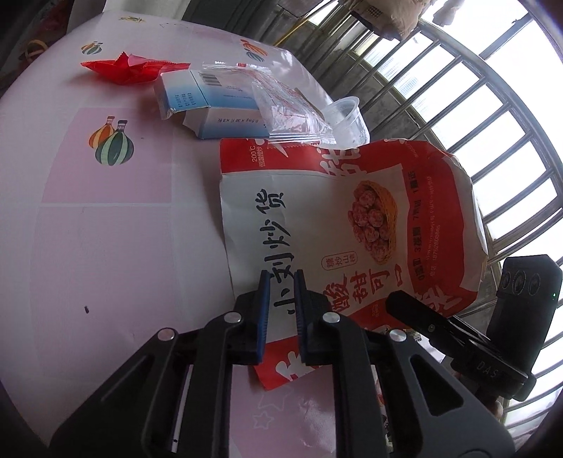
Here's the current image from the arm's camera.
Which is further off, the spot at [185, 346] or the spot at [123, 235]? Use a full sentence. Of the spot at [185, 346] and the spot at [123, 235], the one farther from the camera is the spot at [123, 235].
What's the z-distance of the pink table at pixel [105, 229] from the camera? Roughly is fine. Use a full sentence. In this image, the depth of the pink table at pixel [105, 229] is roughly 88 mm.
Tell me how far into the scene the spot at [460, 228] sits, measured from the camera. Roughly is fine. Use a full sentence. From where the picture was taken, the spot at [460, 228] is about 107 mm away.
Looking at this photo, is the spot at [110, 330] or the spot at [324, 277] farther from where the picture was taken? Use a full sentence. Of the spot at [110, 330] and the spot at [324, 277], the one sitting further away is the spot at [324, 277].
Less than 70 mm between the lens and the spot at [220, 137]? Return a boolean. False
